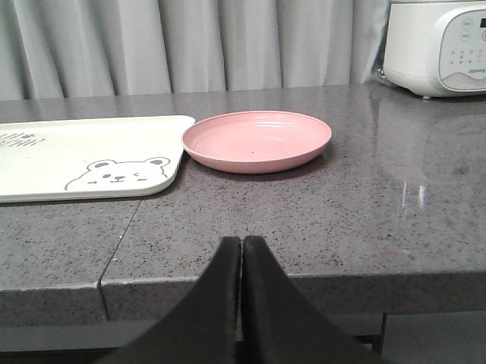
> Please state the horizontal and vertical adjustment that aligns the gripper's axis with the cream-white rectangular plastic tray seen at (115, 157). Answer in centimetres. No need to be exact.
left by 16 / down by 9
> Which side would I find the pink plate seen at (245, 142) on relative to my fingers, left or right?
right
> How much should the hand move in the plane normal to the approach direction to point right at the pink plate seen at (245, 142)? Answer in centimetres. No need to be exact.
right by 1 / down by 8
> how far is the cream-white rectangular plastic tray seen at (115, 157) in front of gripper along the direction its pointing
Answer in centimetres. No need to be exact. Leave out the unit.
38
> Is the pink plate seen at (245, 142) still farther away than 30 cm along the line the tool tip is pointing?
yes
